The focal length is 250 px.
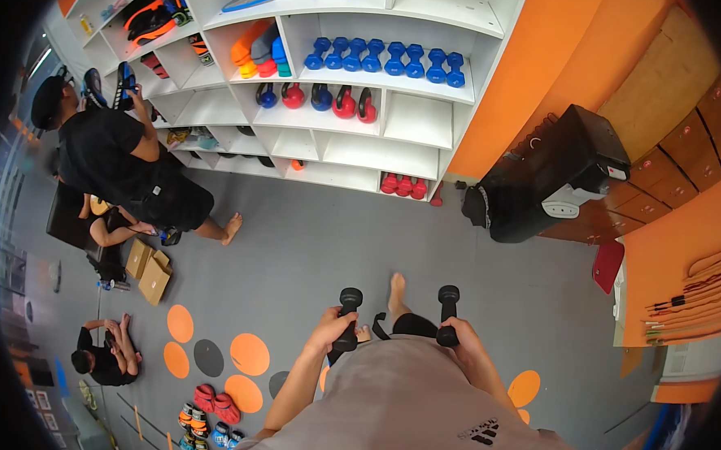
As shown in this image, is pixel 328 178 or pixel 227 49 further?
pixel 328 178

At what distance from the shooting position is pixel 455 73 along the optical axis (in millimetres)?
743

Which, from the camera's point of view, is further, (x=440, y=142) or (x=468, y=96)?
(x=440, y=142)

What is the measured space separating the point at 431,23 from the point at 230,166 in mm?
1804

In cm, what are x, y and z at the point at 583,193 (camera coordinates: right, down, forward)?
(118.1, -16.4, 92.6)

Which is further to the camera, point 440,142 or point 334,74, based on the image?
point 440,142

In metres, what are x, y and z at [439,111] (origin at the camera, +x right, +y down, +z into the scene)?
(0.408, -0.591, 1.153)

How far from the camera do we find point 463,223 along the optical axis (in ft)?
5.477

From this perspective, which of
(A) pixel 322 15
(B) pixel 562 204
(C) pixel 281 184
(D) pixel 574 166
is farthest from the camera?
(C) pixel 281 184

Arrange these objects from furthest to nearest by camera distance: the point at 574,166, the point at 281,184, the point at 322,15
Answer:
1. the point at 281,184
2. the point at 322,15
3. the point at 574,166

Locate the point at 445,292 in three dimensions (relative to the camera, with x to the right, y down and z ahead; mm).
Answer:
(202, 163, 558)

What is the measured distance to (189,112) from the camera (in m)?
1.291

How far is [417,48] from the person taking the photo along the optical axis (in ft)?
2.630

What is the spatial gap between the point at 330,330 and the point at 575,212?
1.377m

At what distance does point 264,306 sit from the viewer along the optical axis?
1689 mm

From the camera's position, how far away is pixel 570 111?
0.696 meters

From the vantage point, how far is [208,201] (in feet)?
3.942

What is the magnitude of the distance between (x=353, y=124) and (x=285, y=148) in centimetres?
49.9

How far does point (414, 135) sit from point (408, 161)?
1.093 ft

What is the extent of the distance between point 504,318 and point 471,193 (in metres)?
1.147

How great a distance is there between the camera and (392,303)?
1.425 meters

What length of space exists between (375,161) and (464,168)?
2.475ft

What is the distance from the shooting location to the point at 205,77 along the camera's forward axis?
3.003 feet
